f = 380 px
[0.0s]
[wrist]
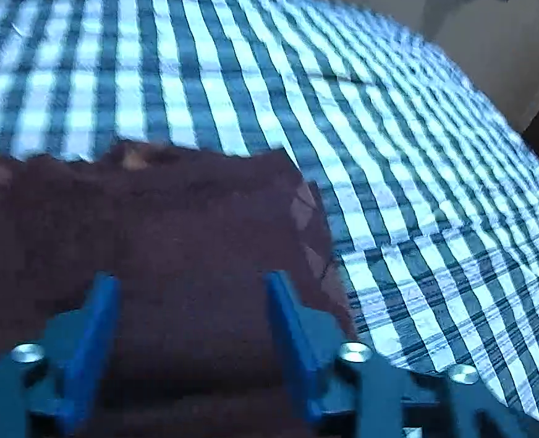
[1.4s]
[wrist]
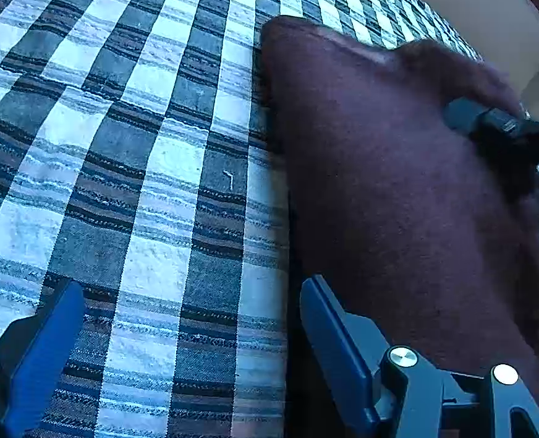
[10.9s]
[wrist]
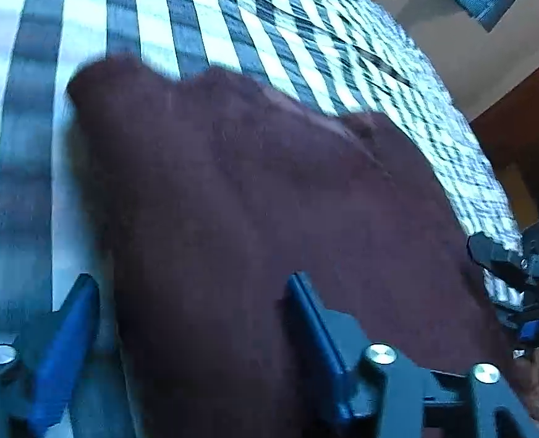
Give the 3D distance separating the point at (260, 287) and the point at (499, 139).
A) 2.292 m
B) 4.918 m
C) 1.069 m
A
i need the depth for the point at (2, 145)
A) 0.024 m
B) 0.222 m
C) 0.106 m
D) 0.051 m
C
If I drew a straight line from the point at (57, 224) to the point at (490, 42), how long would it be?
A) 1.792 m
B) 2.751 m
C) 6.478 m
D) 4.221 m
A
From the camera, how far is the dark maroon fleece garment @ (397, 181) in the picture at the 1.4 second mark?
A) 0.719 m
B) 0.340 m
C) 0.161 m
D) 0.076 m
C
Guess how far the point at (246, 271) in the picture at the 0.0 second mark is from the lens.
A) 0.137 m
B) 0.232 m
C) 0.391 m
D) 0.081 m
B
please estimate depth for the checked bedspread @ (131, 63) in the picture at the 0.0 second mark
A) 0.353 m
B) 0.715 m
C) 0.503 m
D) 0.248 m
A
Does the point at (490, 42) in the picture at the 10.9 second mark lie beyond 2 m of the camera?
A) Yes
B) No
B
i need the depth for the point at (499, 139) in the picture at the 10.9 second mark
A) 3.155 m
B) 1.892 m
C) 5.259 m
B
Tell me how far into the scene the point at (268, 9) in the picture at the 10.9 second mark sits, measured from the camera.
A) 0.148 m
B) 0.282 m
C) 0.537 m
B
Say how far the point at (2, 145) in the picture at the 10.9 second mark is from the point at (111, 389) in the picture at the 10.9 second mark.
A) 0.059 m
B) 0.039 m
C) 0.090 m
C
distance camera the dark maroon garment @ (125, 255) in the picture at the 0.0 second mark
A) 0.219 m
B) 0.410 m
A
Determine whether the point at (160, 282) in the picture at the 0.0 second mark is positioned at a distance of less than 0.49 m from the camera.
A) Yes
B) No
A
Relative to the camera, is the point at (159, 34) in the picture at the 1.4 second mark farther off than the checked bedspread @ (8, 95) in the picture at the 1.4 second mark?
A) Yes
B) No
A
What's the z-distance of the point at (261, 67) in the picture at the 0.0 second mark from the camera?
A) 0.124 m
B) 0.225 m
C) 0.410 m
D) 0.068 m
C
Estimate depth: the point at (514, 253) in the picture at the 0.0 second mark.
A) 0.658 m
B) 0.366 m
B
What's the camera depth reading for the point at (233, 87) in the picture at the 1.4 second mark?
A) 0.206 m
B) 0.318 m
A
